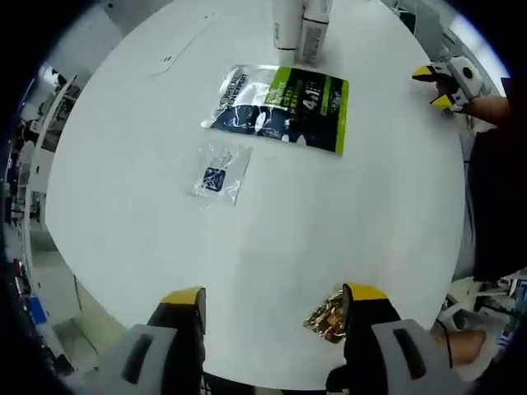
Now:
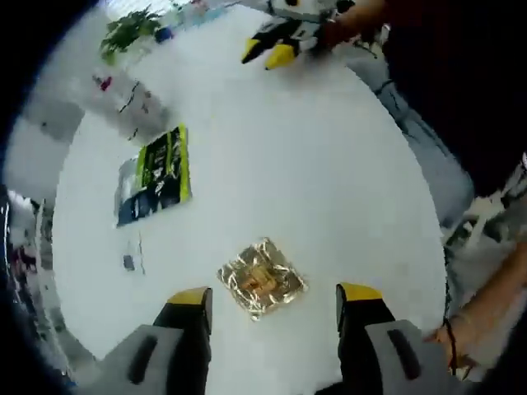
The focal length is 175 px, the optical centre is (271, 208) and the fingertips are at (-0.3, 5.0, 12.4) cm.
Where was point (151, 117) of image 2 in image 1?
[316, 49]
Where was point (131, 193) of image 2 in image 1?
[256, 102]
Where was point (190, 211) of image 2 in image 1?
[332, 167]
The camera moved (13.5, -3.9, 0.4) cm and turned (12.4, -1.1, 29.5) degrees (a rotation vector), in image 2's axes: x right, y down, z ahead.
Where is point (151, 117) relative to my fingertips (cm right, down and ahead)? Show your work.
Same point in image 1: (316, 49)
Lens distortion: too large to triangulate
Depth: about 18.4 cm
Right of the camera: about -17.4 cm
Down from the camera: about -13.4 cm
From the fingertips = (right, down, depth) - fingertips = (-17.4, -13.4, 18.4) - (-0.3, 5.0, 12.4) = (-17.1, -18.4, 6.0) cm
Would closing now pinch that exact spot? no
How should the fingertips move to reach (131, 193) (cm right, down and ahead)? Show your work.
Same point in image 1: (256, 102)
Lens distortion: too large to triangulate
Depth: about 18.7 cm
Right of the camera: about -19.7 cm
Down from the camera: about -2.1 cm
From the fingertips = (right, down, depth) - fingertips = (-19.7, -2.1, 18.7) - (-0.3, 5.0, 12.4) = (-19.4, -7.1, 6.3) cm
Would closing now pinch that exact spot? no
